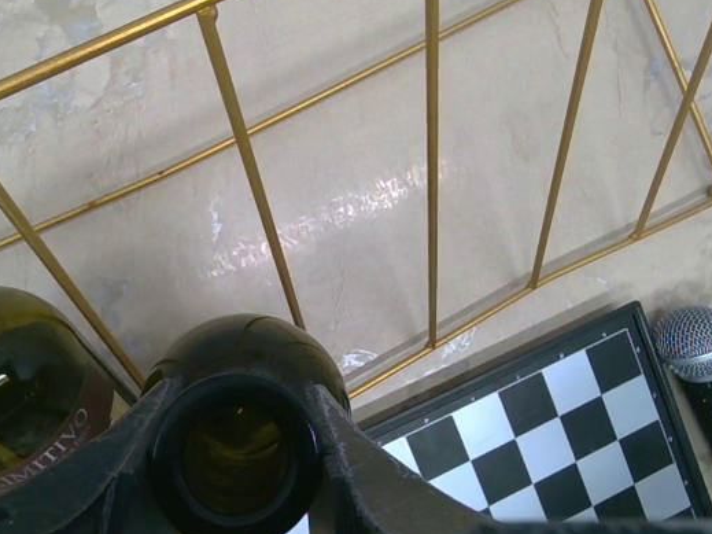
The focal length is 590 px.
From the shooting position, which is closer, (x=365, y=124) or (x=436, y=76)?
(x=436, y=76)

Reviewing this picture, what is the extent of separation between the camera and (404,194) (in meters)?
0.418

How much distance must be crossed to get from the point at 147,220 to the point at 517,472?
30.4cm

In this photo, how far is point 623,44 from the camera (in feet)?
1.531

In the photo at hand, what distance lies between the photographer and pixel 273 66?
394 mm

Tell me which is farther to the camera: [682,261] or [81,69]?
[682,261]

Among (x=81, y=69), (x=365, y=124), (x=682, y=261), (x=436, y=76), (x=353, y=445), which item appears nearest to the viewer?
(x=353, y=445)

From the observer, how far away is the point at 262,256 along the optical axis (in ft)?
1.280

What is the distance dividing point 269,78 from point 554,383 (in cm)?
28.5

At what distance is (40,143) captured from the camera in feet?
1.155

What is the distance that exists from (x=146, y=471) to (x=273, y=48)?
0.358m

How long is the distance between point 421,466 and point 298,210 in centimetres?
19.0

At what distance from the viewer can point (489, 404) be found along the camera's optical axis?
41.2cm

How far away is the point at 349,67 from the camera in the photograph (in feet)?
1.341

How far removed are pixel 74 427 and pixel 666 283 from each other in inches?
16.96

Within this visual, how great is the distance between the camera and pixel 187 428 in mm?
105

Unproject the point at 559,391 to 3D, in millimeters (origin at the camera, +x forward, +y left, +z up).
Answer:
(426, -139, -87)

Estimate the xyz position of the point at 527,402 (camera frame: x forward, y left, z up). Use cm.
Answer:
(42.0, -11.6, -9.4)

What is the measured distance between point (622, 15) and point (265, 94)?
10.72 inches

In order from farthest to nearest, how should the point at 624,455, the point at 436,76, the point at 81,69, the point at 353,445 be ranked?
the point at 624,455 → the point at 81,69 → the point at 436,76 → the point at 353,445

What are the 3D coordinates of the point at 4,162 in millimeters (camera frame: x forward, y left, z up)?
(346, 220, 66)

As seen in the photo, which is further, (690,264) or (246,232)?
(690,264)

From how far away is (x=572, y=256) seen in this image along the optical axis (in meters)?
0.453
